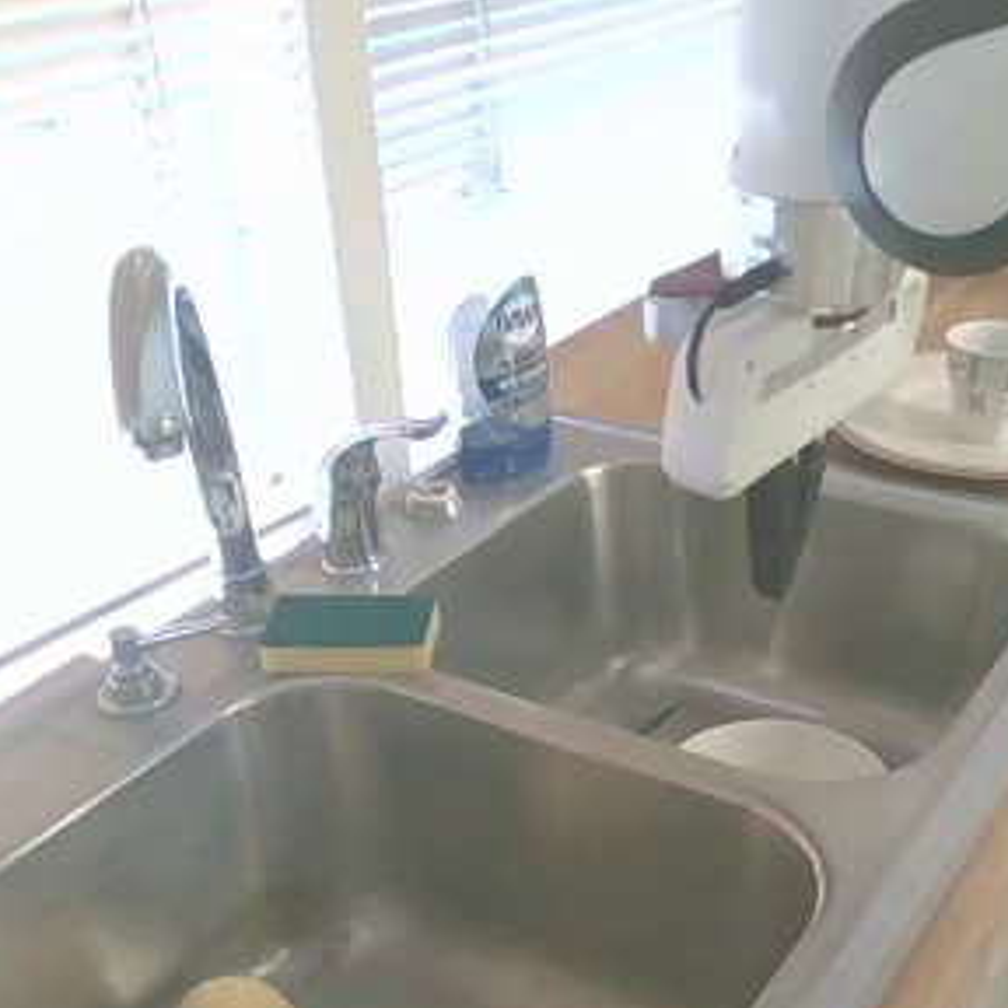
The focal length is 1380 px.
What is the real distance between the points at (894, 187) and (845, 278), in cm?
12.3
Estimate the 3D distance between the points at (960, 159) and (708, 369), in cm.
15.5
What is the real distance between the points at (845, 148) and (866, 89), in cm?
2.4
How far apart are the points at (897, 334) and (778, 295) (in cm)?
12.7
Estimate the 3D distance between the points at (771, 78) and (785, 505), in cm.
20.8
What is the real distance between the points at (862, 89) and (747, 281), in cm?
12.5
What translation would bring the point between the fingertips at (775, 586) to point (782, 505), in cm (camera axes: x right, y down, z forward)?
-0.3, -3.8, -5.0
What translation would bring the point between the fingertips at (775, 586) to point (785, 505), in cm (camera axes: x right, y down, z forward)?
-0.1, -3.7, -5.1
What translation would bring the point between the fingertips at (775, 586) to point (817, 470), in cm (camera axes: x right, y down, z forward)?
1.8, -5.8, -3.6
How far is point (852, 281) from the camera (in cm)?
62.3
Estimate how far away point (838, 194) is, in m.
0.600
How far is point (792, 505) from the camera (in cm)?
71.7
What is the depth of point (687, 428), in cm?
62.4
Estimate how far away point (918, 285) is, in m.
0.717
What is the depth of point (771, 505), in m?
0.717
